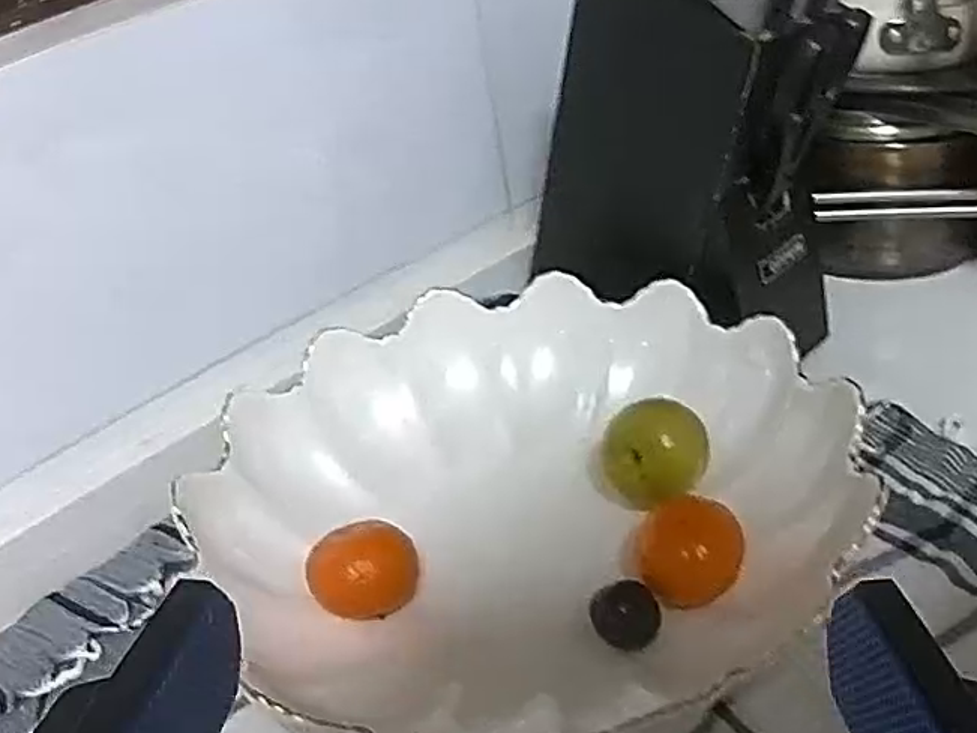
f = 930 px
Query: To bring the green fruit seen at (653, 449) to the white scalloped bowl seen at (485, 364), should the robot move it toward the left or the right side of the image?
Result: left
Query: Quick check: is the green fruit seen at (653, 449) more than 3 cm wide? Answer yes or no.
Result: yes
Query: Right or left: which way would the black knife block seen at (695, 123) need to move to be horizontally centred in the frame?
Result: left
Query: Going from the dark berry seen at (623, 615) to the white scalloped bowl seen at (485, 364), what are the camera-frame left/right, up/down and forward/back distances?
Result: 5.9 cm to the left, then 9.2 cm up, then 13.8 cm forward
